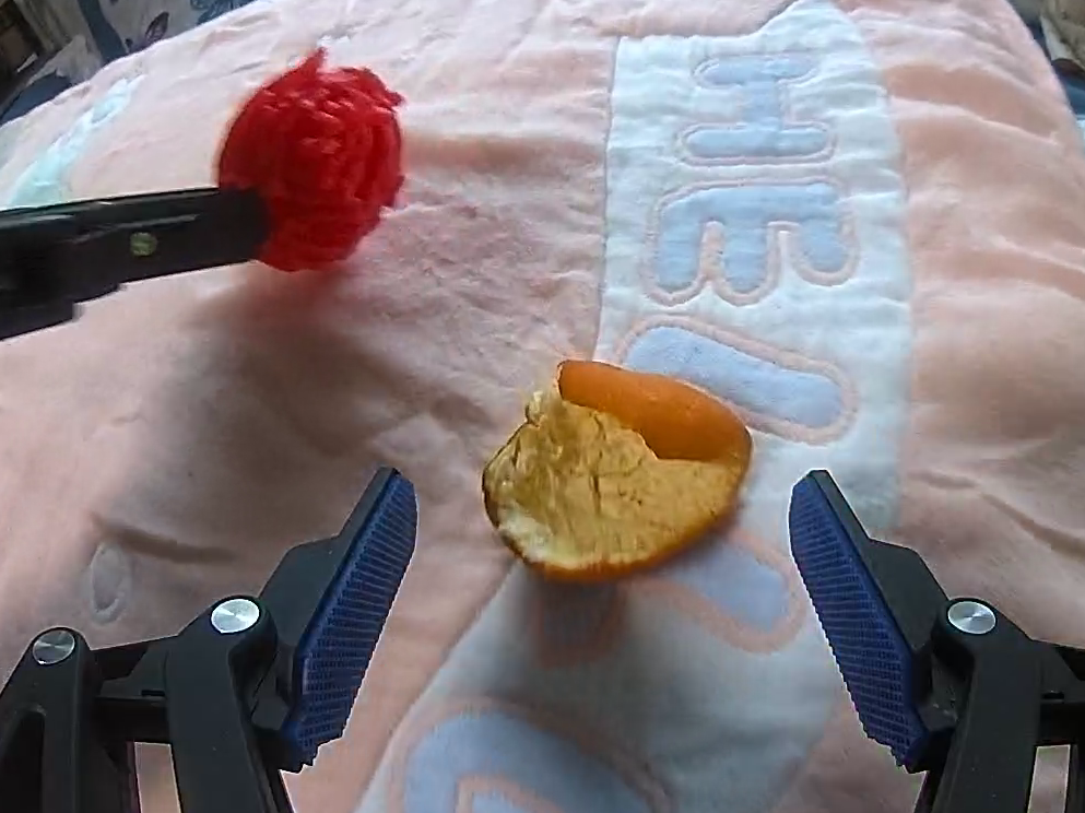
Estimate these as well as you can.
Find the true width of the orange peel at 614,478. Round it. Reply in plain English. The orange peel at 614,478 measures 5 cm across.
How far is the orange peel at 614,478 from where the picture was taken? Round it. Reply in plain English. The distance from the camera to the orange peel at 614,478 is 13 cm.
